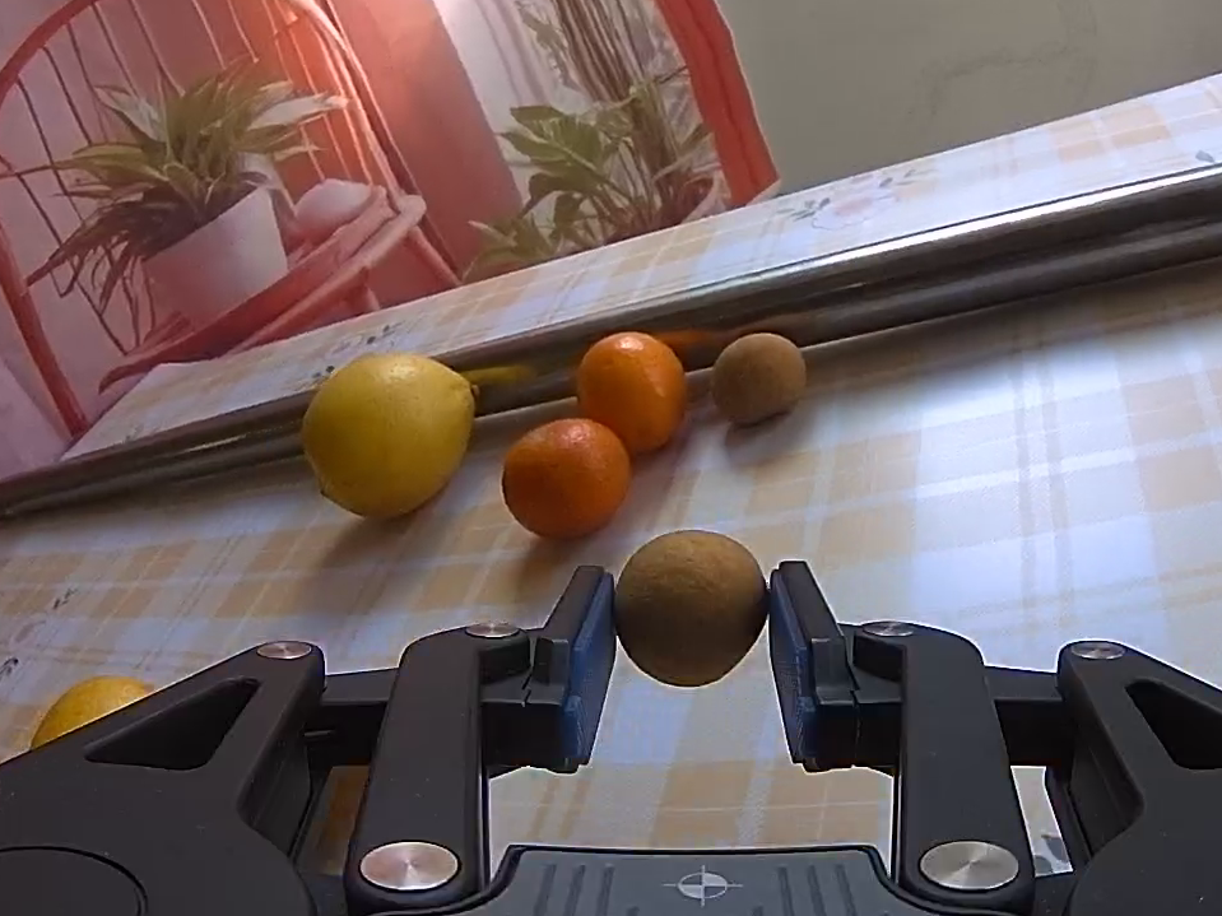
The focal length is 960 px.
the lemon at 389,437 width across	5.6 cm.
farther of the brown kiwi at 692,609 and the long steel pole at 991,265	The long steel pole.
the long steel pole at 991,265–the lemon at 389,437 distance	20.1 cm.
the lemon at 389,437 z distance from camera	30.6 cm.
